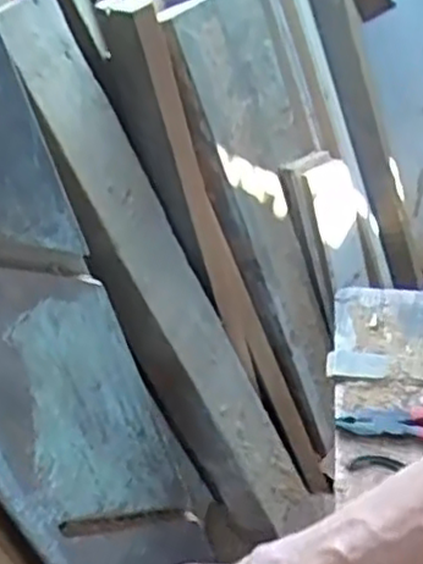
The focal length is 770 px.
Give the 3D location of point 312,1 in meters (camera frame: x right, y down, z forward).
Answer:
(0.148, -0.411, 1.162)

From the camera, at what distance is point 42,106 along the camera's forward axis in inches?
33.38

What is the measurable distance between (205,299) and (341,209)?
341mm

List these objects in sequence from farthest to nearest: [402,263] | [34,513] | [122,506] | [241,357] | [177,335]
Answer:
[402,263], [241,357], [177,335], [122,506], [34,513]

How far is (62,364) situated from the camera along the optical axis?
741mm

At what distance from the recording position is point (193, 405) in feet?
3.478

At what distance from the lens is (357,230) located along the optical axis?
1.317 meters

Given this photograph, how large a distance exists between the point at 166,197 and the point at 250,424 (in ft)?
1.188

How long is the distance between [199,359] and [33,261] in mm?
407

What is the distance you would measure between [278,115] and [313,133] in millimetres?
75

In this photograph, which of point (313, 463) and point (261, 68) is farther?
point (313, 463)

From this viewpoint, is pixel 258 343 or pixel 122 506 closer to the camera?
pixel 122 506

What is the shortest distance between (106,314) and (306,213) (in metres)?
0.553

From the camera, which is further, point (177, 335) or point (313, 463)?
point (313, 463)

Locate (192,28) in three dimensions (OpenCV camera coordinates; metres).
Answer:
(-0.025, -0.327, 1.014)

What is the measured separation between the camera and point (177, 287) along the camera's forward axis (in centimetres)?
102.8

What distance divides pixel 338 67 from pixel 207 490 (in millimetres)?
696

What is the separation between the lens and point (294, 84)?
3.937ft

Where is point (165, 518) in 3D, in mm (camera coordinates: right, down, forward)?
(-58, 298, 951)

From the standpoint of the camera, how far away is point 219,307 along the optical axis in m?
1.097

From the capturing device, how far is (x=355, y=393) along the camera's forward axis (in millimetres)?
841

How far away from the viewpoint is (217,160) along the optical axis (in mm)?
1083

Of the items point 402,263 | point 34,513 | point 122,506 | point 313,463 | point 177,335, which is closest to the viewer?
point 34,513
